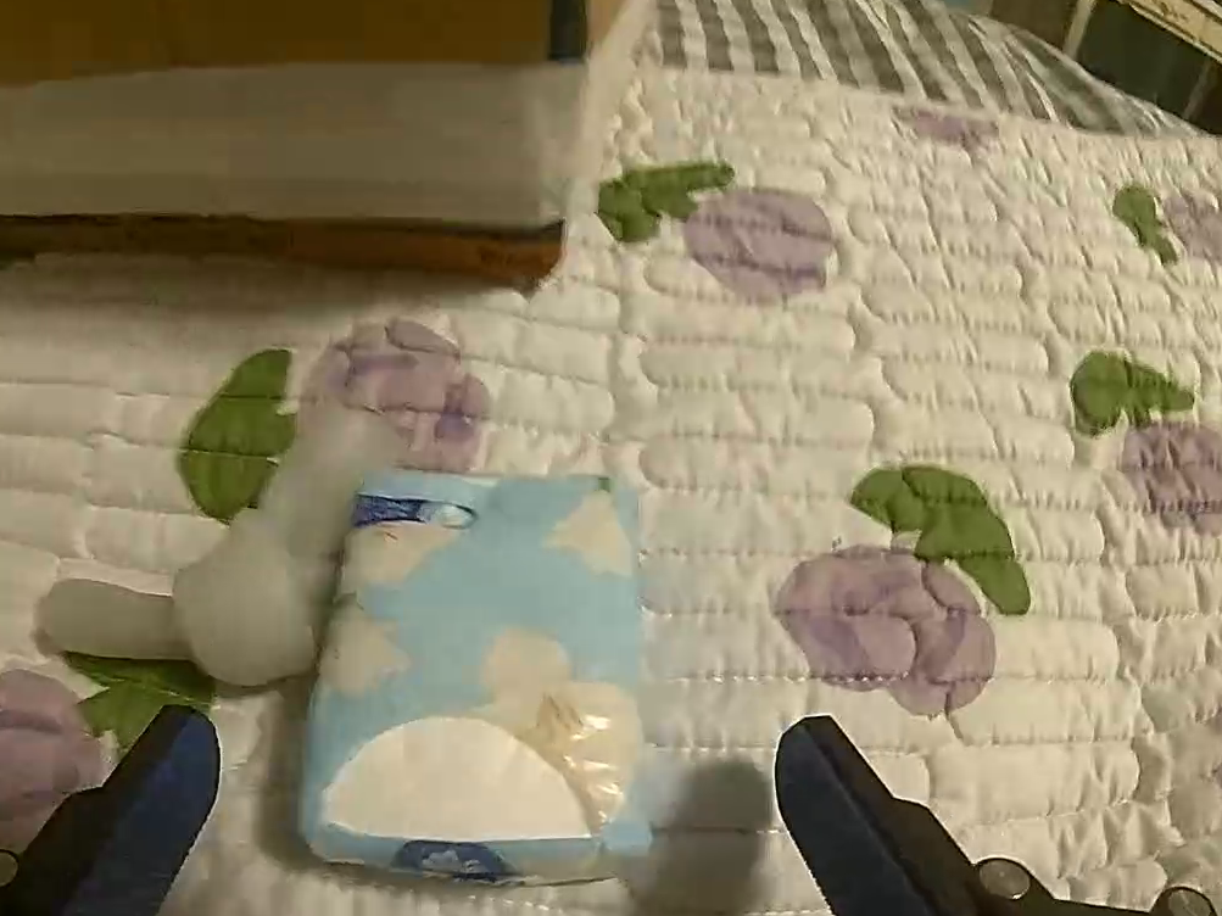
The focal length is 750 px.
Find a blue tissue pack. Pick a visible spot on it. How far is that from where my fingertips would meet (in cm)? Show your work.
Where the fingertips would meet: pixel (506, 716), depth ≈ 12.9 cm
Blue tissue pack: pixel (476, 726), depth ≈ 10.7 cm
Forward = object depth - fingertip depth = 10.7 - 12.9 = -2.2 cm
Right of the fingertips ≈ -0.5 cm
Down from the fingertips ≈ -0.5 cm
Total distance = √(forward² + right² + down²) = √((-2.2)² + (-0.5)² + (-0.5)²) = 2.3 cm
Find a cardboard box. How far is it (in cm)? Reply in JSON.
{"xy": [362, 1], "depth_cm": 11.1}
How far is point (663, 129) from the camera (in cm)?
21.4
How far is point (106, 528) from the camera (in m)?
0.15
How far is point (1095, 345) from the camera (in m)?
0.17
